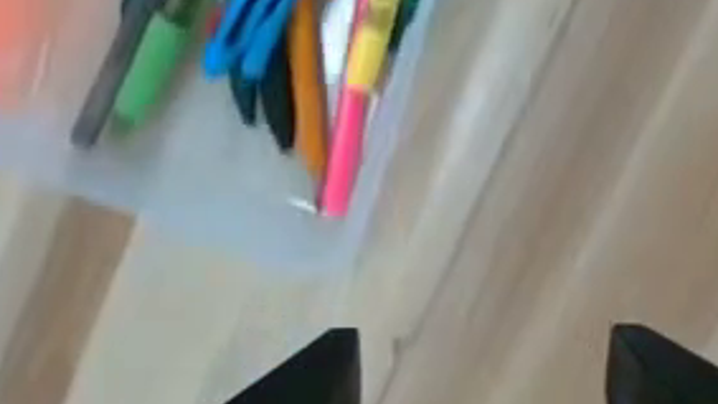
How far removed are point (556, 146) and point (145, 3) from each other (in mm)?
126

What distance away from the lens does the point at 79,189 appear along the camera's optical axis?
279mm

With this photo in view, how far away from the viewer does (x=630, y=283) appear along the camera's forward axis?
0.742ft

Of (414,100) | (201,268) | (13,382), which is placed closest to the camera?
(414,100)

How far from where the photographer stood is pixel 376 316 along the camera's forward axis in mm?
251

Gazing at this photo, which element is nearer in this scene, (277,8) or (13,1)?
(277,8)

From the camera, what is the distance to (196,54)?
10.14 inches

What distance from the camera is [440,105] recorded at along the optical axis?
0.239 meters

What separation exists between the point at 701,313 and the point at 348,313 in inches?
4.06

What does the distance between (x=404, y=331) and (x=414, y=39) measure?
86 millimetres

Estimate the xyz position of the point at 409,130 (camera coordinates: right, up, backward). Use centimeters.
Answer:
(1.5, 2.1, -24.3)

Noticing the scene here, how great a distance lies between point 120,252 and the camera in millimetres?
277

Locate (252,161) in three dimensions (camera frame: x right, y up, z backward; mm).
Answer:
(-32, 12, -256)

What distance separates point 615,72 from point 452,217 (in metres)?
0.061

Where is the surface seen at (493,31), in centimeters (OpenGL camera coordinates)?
(3.8, 4.8, -23.2)

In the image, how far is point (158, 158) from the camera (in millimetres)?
267

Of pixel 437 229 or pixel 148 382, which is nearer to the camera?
pixel 437 229

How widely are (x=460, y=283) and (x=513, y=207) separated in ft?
0.091

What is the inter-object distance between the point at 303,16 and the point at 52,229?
0.384ft

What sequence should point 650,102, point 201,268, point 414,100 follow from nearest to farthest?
point 650,102
point 414,100
point 201,268

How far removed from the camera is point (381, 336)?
0.251m

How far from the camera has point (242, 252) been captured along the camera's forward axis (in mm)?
263

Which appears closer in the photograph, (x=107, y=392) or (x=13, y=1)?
(x=13, y=1)
